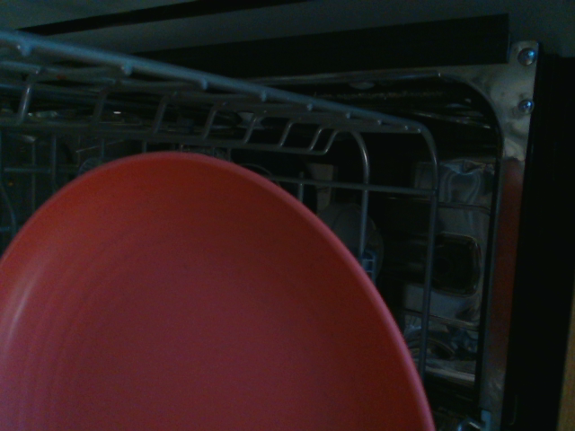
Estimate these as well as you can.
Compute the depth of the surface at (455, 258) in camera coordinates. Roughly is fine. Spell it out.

Thirty-six centimetres

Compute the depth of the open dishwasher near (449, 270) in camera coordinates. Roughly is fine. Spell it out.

Thirty-seven centimetres

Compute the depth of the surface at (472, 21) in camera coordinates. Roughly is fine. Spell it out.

Thirty-one centimetres

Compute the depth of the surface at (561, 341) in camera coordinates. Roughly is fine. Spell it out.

Twenty-nine centimetres

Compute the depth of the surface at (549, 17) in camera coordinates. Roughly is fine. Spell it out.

Twenty-nine centimetres

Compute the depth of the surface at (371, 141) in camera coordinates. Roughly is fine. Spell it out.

Forty-one centimetres

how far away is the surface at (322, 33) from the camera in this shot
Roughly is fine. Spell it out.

Thirty-seven centimetres

